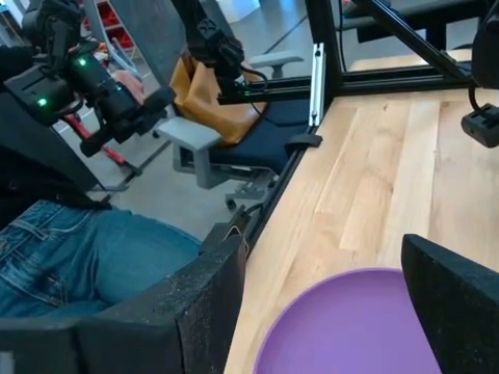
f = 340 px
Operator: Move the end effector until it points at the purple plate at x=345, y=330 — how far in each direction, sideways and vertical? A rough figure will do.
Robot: Approximately 1 inch right and 7 inches down.
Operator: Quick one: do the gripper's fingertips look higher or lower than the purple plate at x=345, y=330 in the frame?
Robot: In the frame, the gripper's fingertips appear higher than the purple plate at x=345, y=330.
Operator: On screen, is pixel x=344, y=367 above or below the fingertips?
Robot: In the image, pixel x=344, y=367 is below the fingertips.
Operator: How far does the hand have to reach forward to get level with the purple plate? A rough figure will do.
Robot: The purple plate is 6 inches ahead.
